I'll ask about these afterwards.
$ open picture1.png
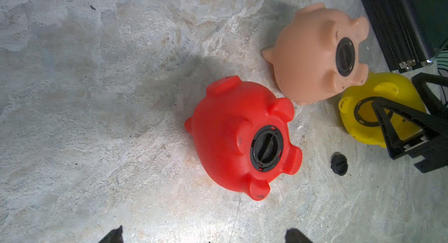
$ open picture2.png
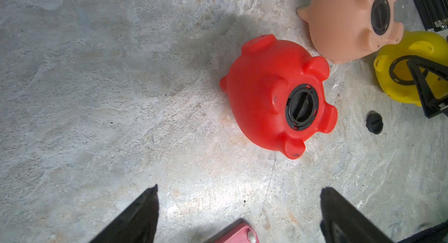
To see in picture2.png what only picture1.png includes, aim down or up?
up

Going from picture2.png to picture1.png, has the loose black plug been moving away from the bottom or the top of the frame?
the top

